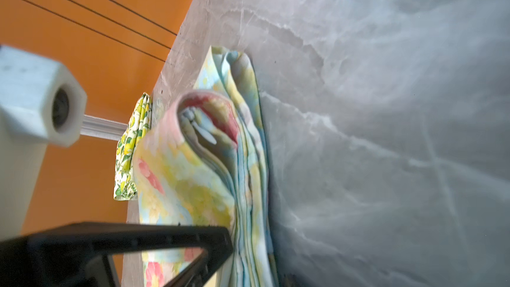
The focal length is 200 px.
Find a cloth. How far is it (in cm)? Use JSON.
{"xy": [139, 123], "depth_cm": 41.2}
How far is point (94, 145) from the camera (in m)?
0.620
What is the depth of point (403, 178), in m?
0.066
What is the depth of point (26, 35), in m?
0.355
